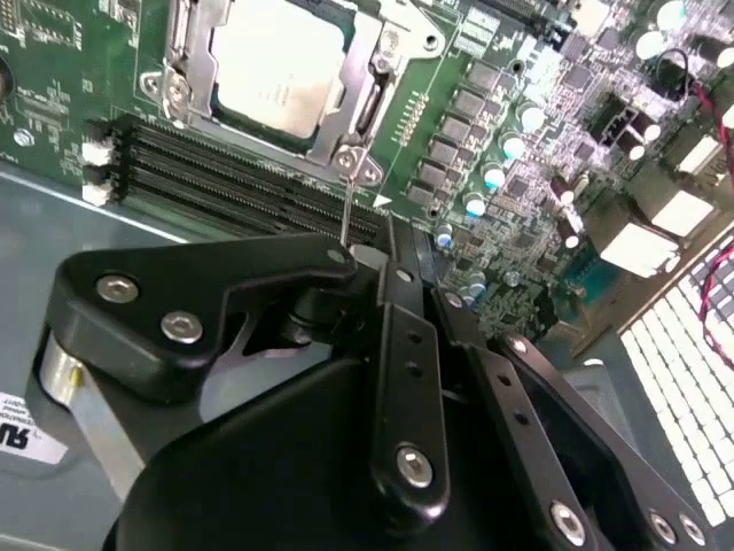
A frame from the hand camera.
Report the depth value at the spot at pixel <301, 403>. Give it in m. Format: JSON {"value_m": 0.074}
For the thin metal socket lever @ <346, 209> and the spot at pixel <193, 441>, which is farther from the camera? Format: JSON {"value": "thin metal socket lever @ <346, 209>"}
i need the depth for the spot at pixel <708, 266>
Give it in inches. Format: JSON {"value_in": 6.2}
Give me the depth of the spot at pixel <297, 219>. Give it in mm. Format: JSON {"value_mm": 209}
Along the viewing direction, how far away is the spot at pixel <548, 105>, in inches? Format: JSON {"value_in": 6.6}
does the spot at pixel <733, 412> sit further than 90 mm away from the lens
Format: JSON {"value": true}
